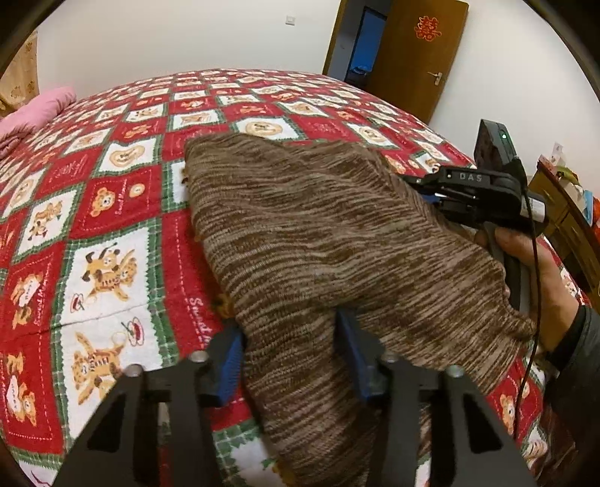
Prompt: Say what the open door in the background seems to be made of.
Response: Brown wood

Prompt: What's the depth of the point at x=199, y=280 in this frame in centimeters? Round it.
Response: 13

Prompt: Which has the larger distance to the camera, the point at x=347, y=447 or the brown marled knit sweater near x=300, y=225?
Response: brown marled knit sweater near x=300, y=225

Prompt: quick q: the point at x=127, y=141 farther from cam than the point at x=361, y=263? Reply YES or NO.
Response: YES

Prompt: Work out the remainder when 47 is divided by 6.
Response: The remainder is 5

Prompt: From where this photo was taken, how far away is the point at x=295, y=316 in centimeters? Round it.
Response: 10

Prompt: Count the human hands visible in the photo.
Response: There is one human hand visible.

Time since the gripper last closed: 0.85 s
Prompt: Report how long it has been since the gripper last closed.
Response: It has been 0.85 s since the gripper last closed.

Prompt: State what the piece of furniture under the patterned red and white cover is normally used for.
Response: It looks like a bed, which is normally used for sleeping.

